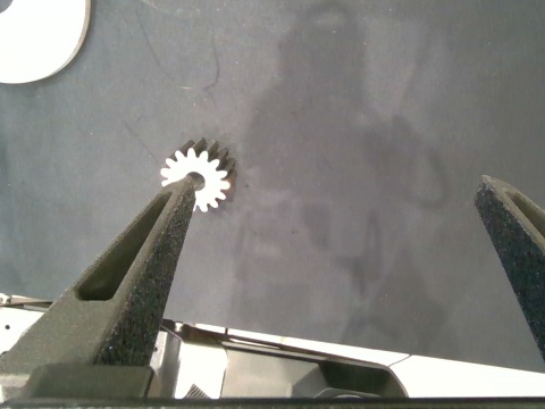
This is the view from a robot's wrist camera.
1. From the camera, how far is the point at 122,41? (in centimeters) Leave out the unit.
27
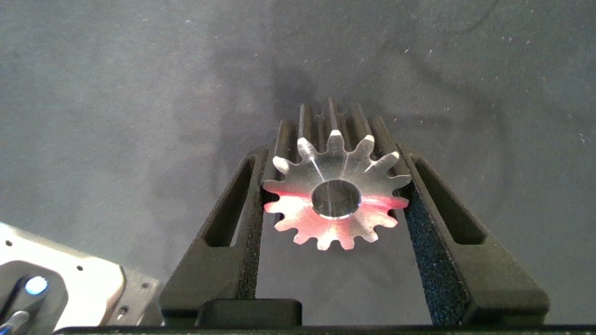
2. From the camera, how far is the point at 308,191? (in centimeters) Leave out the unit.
10
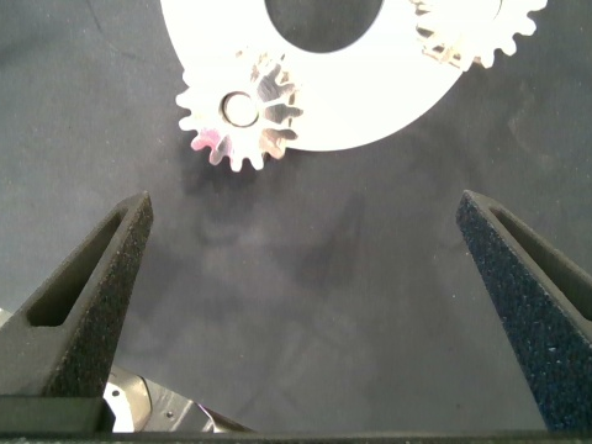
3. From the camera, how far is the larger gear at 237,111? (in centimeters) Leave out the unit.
16
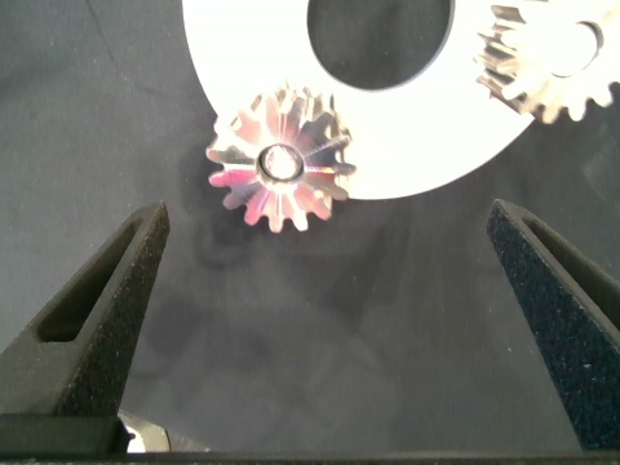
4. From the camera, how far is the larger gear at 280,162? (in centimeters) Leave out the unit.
14
